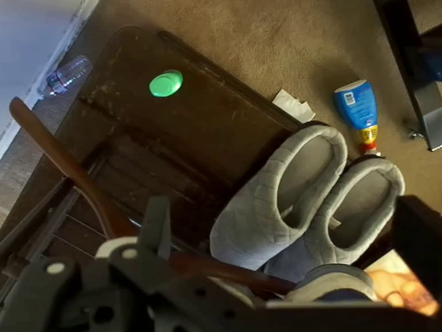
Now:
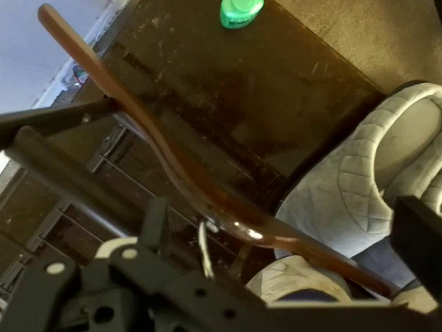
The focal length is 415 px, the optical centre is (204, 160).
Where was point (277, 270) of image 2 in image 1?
hidden
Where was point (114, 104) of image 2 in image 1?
[71, 182]
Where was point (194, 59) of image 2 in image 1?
[138, 115]
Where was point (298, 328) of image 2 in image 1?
on the gripper
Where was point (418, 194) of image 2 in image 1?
[313, 211]
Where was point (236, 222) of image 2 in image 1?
hidden
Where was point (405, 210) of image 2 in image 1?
on the gripper
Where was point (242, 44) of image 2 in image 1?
[175, 101]
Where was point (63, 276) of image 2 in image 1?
on the gripper
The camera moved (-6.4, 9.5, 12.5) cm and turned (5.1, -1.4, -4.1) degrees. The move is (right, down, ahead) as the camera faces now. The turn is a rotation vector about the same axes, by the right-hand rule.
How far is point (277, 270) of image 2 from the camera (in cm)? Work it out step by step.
In image 1: hidden, so can't triangulate
Estimated depth ≈ 33.3 cm
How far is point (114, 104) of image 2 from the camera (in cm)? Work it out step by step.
In image 1: (71, 182)
Lens distortion: small
Corrected for the turn = (71, 182) rotated by (-5.1, 1.4, 4.1) degrees = (79, 210)
Disparity in y = 210 − 104 = 106 px
Pixels from centre = 210 − 160 = 50 px
Depth = (focal length × move down − pixels from centre × move ahead) ÷ disparity = (415 × 9.5 − 50 × 12.5) ÷ 106 = (3942.5 − 625) ÷ 106 = 3317.5 ÷ 106 = 31.3 cm
